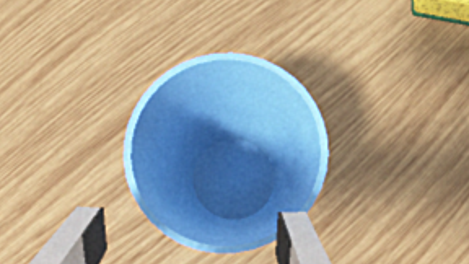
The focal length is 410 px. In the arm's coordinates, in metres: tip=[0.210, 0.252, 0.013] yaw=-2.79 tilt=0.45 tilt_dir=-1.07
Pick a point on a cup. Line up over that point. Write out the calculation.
Cup: at (225, 152)
Where the gripper would land: (206, 231)
Gap right in the image ≈ 0.005 m
Gap up in the image ≈ 0.054 m
Image right, in the arm's axes = (cos(yaw), sin(yaw)) = (cos(-2.79), sin(-2.79)) = (-0.939, -0.344)
Image up, in the arm's axes = (-sin(yaw), cos(yaw)) = (0.344, -0.939)
Move = gap right · image right + gap up · image up = 0.005 · (-0.939, -0.344) + 0.054 · (0.344, -0.939) = (0.014, -0.052) m
Goal = tip + move = (0.210, 0.252) + (0.014, -0.052) = (0.224, 0.200) m
Distance to move = √(0.014² + (-0.052)²) = 0.054 m
Lined up before moving (within 0.02 m)? 0.054 ≥ 0.02, so no
